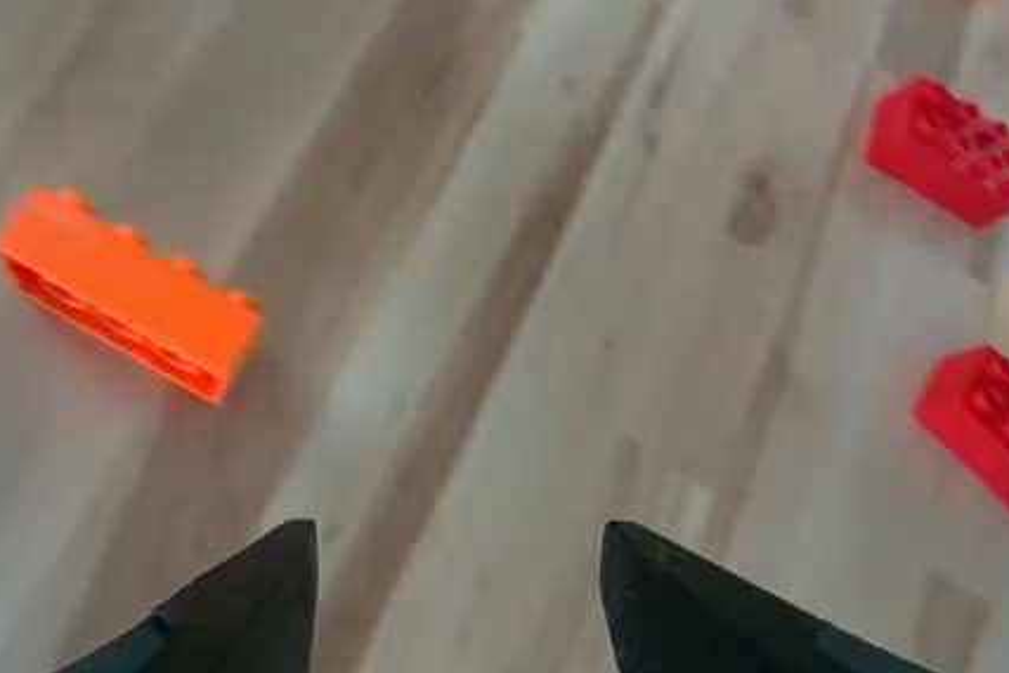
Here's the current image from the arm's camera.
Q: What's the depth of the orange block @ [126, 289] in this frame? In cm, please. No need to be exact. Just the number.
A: 19
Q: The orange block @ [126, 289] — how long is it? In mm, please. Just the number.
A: 66
